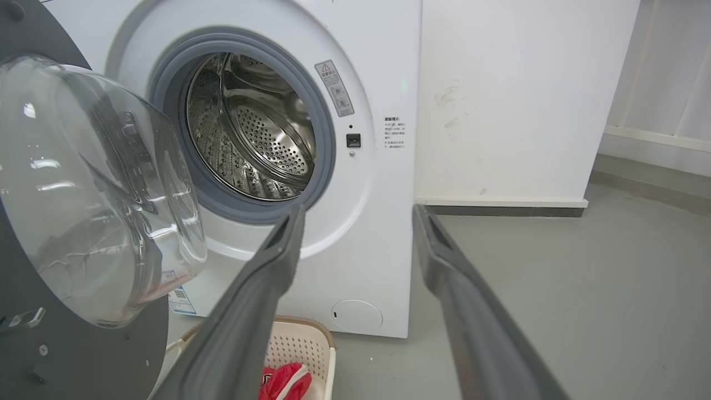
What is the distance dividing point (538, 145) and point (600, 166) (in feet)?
1.98

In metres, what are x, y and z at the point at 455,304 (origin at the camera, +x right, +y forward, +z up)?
(0.028, 0.073, -0.029)

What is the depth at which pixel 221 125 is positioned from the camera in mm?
814

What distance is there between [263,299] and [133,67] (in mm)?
557

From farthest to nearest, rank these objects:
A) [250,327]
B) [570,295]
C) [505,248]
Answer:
1. [505,248]
2. [570,295]
3. [250,327]

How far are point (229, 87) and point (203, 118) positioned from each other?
5.39 inches

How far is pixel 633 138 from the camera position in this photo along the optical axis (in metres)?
1.17

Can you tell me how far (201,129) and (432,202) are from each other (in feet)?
2.68

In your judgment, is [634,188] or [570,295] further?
[634,188]

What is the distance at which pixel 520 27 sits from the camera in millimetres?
784

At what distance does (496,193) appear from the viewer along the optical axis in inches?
40.70

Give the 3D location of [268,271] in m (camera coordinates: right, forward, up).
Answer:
(-0.026, 0.083, -0.022)

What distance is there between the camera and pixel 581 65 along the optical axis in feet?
2.63

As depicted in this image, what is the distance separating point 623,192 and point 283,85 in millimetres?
1470

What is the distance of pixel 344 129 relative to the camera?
432 mm

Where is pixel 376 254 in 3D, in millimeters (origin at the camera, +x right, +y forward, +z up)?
(43, 513, -107)

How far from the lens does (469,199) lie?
3.480 feet

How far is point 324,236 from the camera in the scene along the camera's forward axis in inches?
20.84

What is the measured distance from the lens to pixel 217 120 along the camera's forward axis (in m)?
0.81

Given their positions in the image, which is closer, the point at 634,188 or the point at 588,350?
the point at 588,350

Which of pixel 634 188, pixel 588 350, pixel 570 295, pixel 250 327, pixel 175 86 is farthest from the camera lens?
pixel 634 188

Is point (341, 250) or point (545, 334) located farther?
point (545, 334)

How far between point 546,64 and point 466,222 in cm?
57.7
